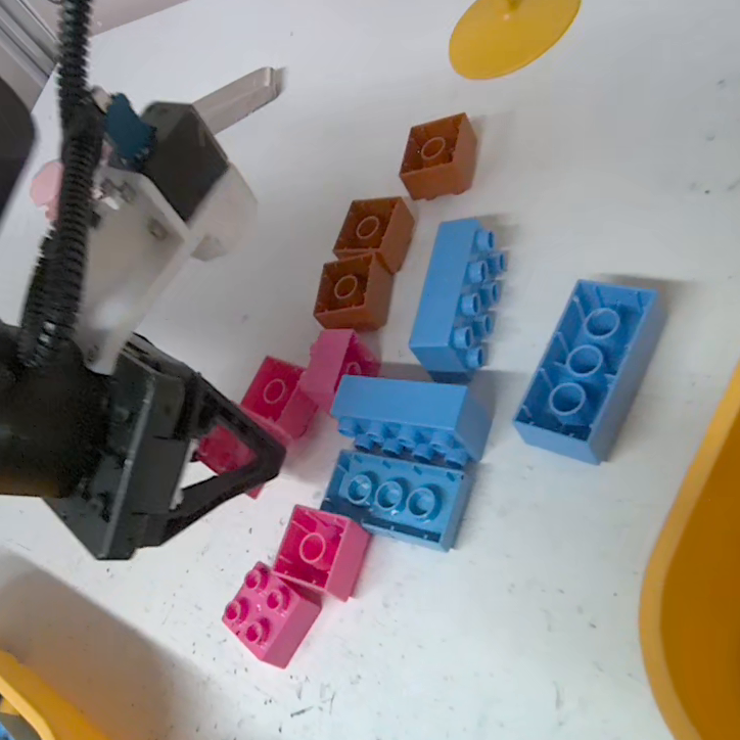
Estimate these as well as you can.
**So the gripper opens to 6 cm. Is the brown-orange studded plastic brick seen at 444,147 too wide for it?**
no

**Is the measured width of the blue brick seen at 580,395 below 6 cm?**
yes

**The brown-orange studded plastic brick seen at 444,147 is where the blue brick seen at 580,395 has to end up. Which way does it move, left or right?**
left

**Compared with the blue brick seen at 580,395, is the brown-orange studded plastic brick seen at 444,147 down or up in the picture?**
up

